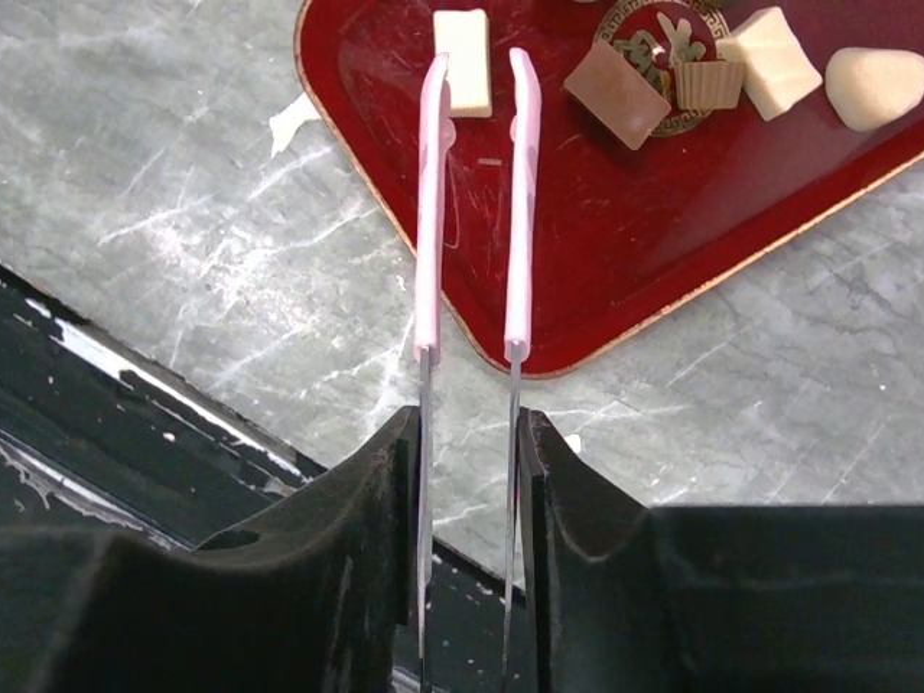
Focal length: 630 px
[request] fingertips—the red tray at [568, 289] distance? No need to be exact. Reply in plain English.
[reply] The distance from the fingertips to the red tray at [568, 289] is 12 centimeters.
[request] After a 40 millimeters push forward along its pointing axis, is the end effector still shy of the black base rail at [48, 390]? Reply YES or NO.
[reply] YES
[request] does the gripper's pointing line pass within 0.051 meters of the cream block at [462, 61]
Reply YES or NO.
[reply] YES
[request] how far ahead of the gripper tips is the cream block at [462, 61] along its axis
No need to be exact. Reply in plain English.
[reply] Measured along the approach axis, the fingertips are short of the cream block at [462, 61] by 14 centimeters.
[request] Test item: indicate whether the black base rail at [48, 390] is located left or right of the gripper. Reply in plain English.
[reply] To line up with the black base rail at [48, 390], the gripper must shift left.
